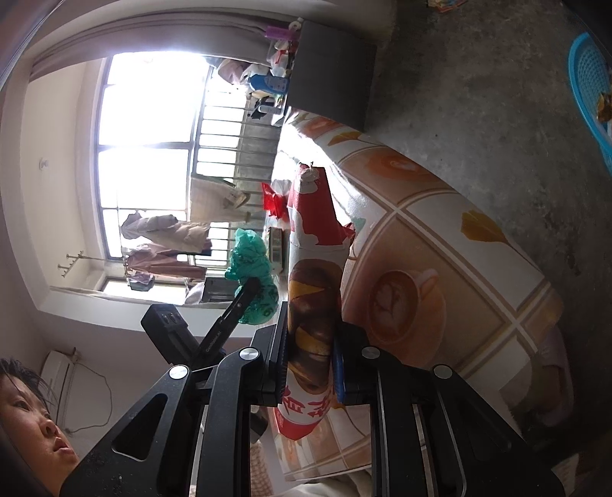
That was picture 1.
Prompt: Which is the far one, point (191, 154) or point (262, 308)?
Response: Point (191, 154).

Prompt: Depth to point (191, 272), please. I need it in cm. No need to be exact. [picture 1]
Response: 202 centimetres.

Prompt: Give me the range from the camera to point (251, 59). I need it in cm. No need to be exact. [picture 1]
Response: 100 centimetres.

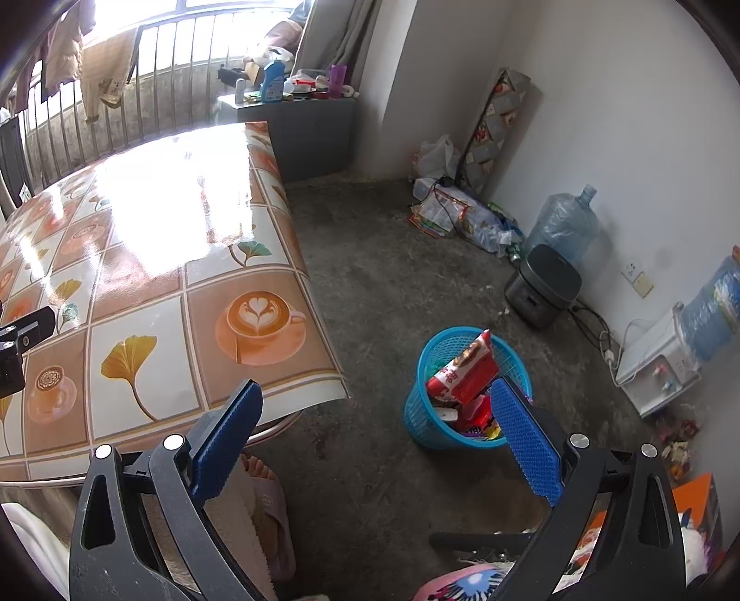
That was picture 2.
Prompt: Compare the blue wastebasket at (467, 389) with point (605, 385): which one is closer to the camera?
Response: The blue wastebasket at (467, 389).

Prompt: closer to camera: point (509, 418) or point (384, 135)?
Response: Point (509, 418).

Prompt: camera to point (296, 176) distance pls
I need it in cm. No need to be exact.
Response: 119 centimetres.

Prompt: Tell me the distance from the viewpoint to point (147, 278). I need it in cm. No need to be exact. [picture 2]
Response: 18 centimetres.

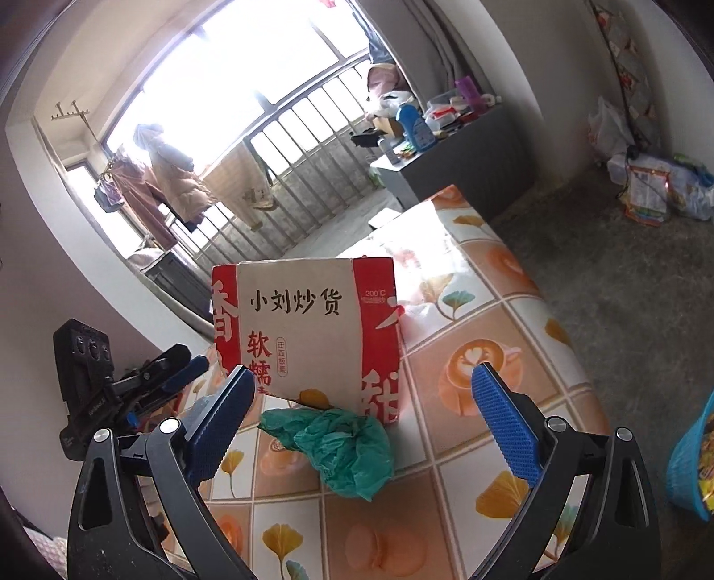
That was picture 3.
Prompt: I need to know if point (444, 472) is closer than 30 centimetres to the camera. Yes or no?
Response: Yes.

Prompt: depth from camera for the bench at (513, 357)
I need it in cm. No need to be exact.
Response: 16 centimetres.

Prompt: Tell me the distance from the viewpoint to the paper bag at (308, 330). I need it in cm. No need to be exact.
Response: 17 centimetres.

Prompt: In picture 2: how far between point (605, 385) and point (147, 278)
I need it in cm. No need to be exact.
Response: 134 centimetres.

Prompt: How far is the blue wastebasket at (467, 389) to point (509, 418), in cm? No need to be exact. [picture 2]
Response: 44 centimetres.

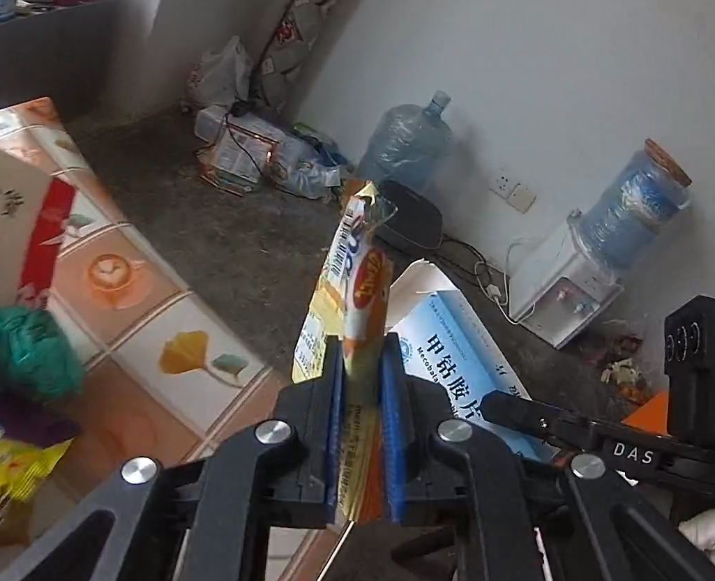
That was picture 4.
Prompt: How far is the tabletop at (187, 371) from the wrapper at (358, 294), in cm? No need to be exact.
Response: 26 centimetres.

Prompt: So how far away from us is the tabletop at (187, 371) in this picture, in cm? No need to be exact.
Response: 31 centimetres.

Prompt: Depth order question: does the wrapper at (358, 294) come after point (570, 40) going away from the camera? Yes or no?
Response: No.

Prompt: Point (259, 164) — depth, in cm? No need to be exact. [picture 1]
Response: 235 centimetres.

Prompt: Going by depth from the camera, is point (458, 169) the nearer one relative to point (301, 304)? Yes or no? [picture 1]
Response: No.

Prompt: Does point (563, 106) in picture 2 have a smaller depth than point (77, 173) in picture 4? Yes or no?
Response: No.

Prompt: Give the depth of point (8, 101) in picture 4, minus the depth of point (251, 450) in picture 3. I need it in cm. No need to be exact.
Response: 51 centimetres.

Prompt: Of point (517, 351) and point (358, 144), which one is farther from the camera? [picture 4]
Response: Point (358, 144).

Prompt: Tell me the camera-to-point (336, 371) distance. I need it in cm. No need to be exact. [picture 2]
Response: 19 centimetres.

